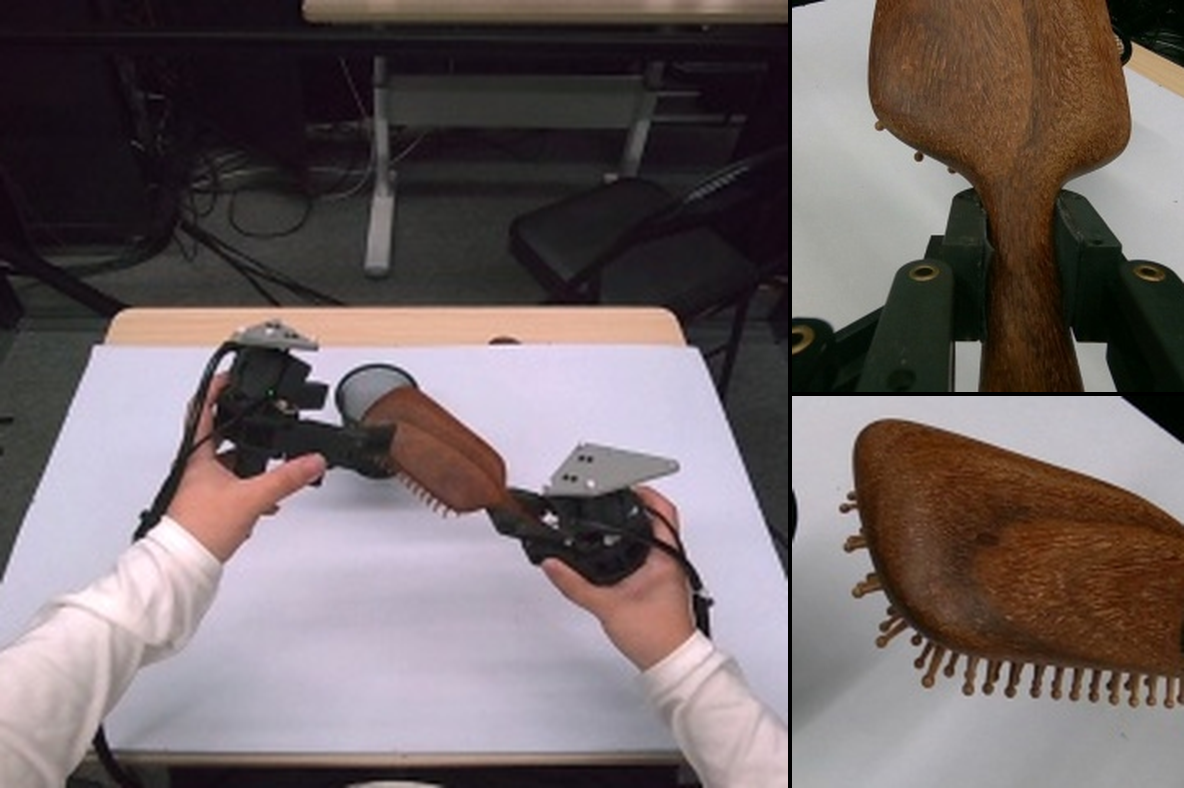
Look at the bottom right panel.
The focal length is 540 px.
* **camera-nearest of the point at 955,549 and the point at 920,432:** the point at 955,549
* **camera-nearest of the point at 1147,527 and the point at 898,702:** the point at 1147,527
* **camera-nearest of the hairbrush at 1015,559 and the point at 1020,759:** the hairbrush at 1015,559
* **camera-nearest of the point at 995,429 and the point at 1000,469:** the point at 1000,469
